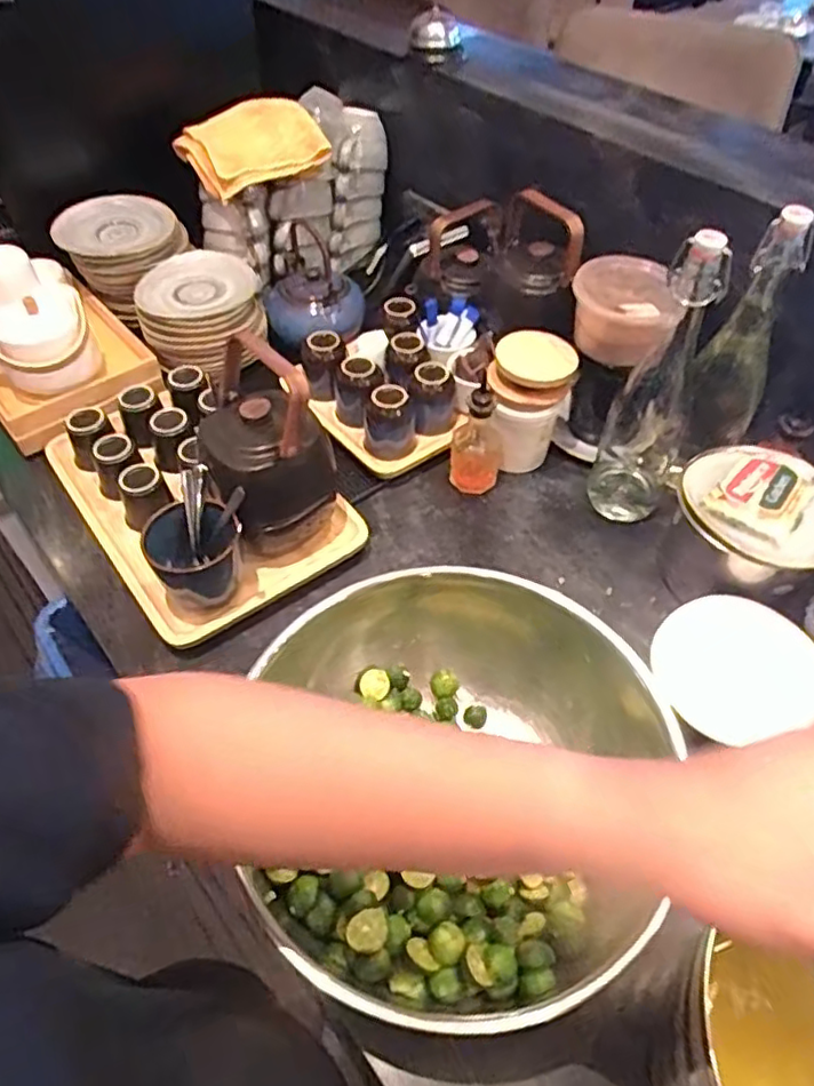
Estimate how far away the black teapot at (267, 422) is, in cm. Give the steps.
Edge pixels: (230, 339), (302, 521)
True size ≈ 18.9 cm
Size in the image = √((302 - 230)² + (521 - 339)²) = 196 px
Focal length ≈ 700 px
Depth = focal length × true size / size in the image = 700 × 18.9 / 196 = 67.5 cm
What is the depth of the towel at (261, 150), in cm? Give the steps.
Edge pixels: (193, 171), (315, 120)
True size ≈ 17.5 cm
Size in the image = √((315 - 193)² + (171 - 120)²) = 132 px
Depth = focal length × true size / size in the image = 700 × 17.5 / 132 = 92.8 cm
